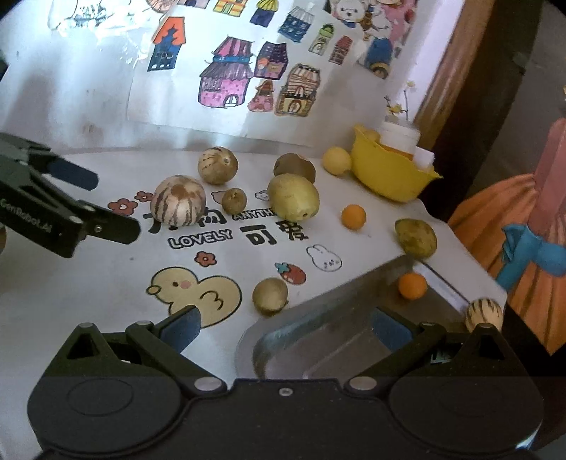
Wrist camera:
Input: Would the gripper need to open less wide for the little brown fruit located at (x=234, y=201) than for the yellow ball fruit located at (x=337, y=161)? Format: JSON
Output: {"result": "yes"}
Input: If a detector's box for the green-brown fruit located at (x=416, y=238) landed squarely on the yellow-green fruit located at (x=294, y=197), is the box displaced to the left or right of where it belongs? Format: JSON
Output: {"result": "left"}
Input: Suppose a depth sensor's output is colored so far things are bright and near things are dark. Which of the yellow ball fruit located at (x=337, y=161) or the yellow-green fruit located at (x=294, y=197) shows up brighter? Format: JSON
Output: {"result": "the yellow ball fruit"}
Input: If something is placed just left of the little brown fruit located at (x=234, y=201) in the picture, is it on the side of the little brown fruit located at (x=234, y=201) that faces the green-brown fruit located at (x=416, y=238)? Format: JSON
Output: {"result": "no"}
Input: If a camera's view just spans the little brown fruit located at (x=234, y=201), would the yellow ball fruit located at (x=337, y=161) at that same distance fit inside it too? Format: JSON
Output: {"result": "no"}
